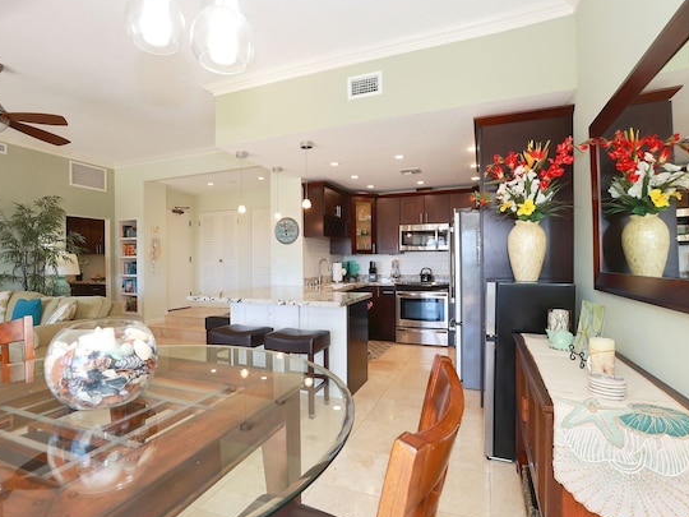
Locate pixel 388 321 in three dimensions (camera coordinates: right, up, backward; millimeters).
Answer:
(640, -926, -5411)

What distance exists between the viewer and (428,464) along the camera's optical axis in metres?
0.53

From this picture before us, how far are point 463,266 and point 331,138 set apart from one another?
5.54 ft

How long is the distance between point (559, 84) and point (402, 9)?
3.74 feet

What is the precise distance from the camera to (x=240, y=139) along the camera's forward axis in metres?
3.32

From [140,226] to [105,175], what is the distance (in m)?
1.07

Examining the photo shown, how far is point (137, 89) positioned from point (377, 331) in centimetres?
420

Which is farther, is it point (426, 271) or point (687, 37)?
point (426, 271)

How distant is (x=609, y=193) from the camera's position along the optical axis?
1.69m

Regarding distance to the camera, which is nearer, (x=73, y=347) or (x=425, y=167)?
(x=73, y=347)

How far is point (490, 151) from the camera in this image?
2.81 m

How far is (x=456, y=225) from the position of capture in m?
3.43

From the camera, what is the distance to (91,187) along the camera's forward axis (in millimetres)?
5656

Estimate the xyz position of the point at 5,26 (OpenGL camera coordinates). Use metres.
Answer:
(-2.39, 1.64, -2.45)

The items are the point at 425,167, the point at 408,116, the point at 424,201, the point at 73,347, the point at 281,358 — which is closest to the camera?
the point at 73,347

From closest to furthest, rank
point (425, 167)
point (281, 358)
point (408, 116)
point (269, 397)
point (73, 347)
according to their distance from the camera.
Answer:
point (73, 347), point (269, 397), point (281, 358), point (408, 116), point (425, 167)

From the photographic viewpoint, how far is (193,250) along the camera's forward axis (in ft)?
25.1

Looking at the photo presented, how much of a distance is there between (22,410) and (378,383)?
2.90m

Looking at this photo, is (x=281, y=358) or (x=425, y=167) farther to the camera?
(x=425, y=167)

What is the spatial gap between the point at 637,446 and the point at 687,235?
0.63 m

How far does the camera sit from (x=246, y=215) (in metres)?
7.39

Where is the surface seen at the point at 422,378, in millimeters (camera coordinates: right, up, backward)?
(800, -1237, -3781)

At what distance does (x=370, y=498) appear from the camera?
6.14ft
